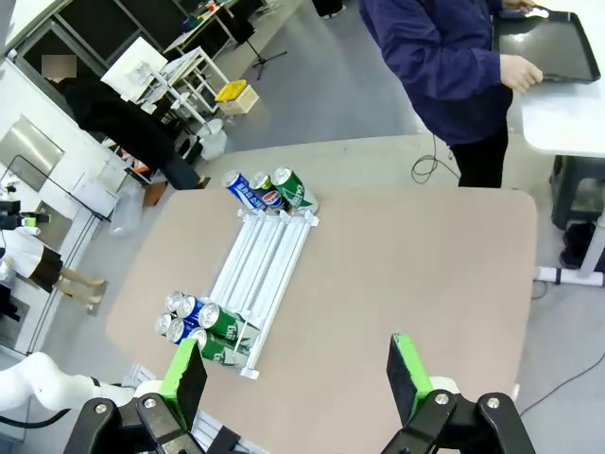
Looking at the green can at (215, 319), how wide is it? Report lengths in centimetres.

5.1 centimetres.

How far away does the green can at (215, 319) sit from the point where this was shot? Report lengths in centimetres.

60.0 centimetres.

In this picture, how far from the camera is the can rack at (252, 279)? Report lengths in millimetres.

792 millimetres.

